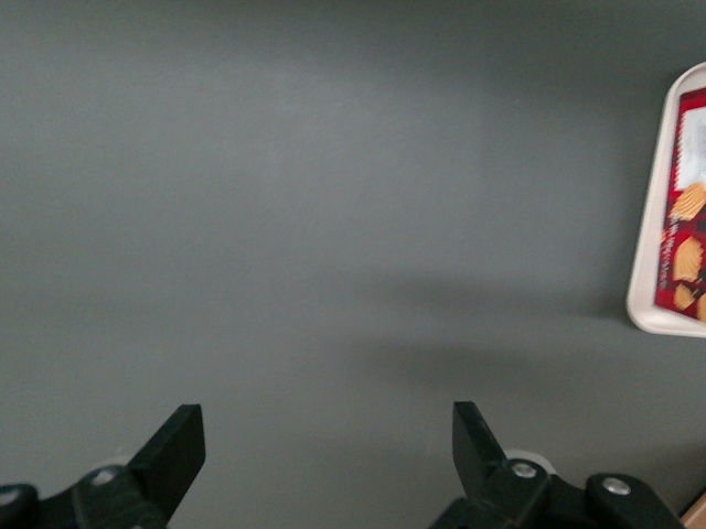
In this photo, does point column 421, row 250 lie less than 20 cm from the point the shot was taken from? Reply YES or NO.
NO.

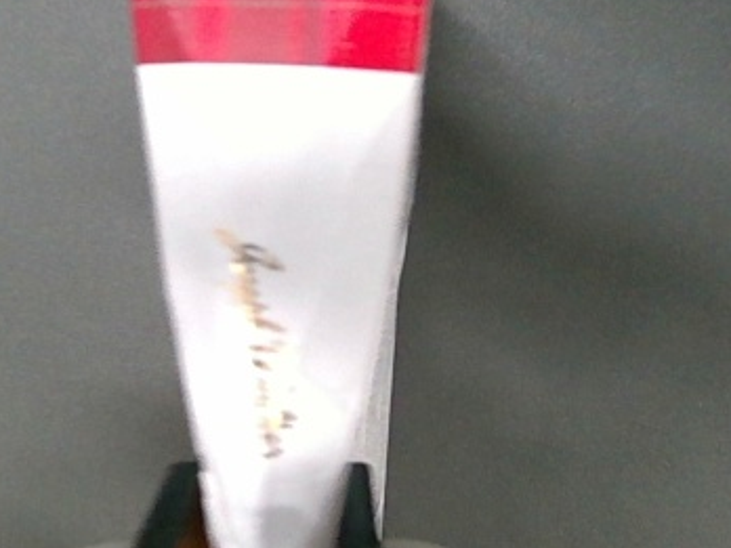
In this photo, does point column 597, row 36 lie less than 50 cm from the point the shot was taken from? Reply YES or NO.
YES.

